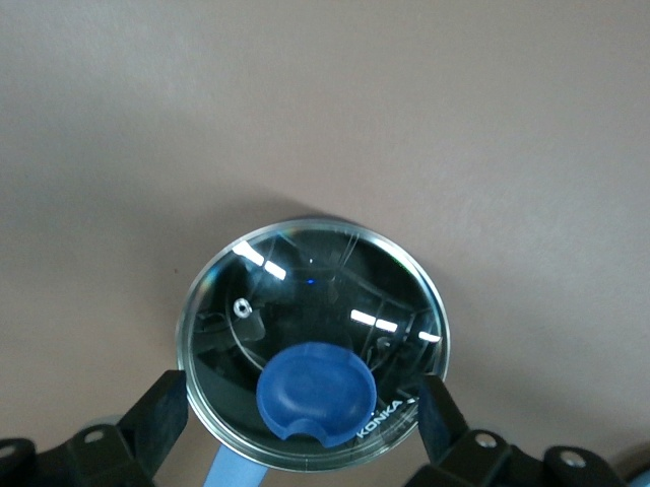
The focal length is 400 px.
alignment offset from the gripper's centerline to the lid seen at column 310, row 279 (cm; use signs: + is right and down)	(-0.2, -3.3)
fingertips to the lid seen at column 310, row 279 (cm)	10.5
